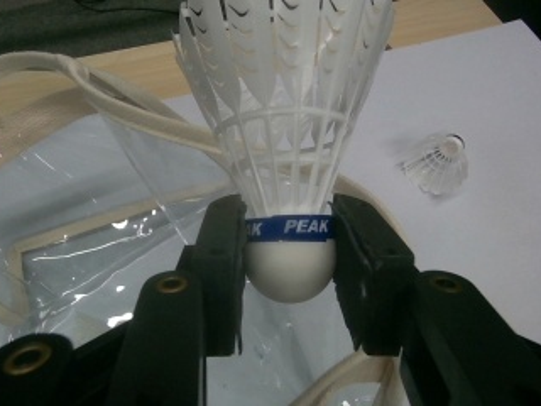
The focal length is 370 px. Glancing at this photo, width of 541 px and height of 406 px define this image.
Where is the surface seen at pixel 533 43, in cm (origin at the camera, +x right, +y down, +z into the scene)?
(38.2, -23.3, 55.0)

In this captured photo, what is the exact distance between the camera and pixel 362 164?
15.92 inches

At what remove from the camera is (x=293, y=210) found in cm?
9.4

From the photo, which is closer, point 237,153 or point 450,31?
point 237,153

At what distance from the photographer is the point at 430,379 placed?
6.8cm

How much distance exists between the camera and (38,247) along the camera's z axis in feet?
0.98

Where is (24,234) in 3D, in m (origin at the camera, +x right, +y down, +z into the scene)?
(-0.211, 0.027, 0.303)

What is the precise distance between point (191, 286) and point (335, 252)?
0.139 feet

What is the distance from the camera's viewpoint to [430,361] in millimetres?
68

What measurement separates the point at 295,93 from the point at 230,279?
1.80 inches

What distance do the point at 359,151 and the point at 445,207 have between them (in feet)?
0.36

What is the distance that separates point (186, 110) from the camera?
388 millimetres

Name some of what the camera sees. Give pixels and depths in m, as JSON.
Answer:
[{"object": "held shuttlecock", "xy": [291, 159], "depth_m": 0.091}]

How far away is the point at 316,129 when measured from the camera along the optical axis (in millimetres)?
91

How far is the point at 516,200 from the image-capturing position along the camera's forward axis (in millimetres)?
425

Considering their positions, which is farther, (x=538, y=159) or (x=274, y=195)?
(x=538, y=159)

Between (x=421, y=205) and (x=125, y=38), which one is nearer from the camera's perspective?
(x=421, y=205)
